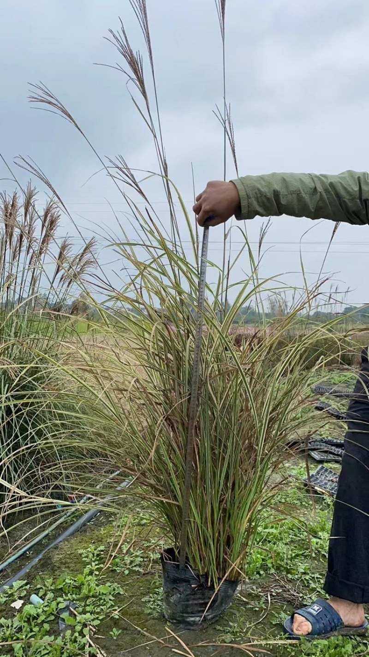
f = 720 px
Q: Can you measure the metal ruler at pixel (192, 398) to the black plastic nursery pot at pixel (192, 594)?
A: Just about 63.6 centimetres.
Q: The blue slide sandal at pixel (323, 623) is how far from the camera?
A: Approximately 221.1 centimetres.
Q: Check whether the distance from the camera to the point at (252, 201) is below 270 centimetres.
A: Yes.
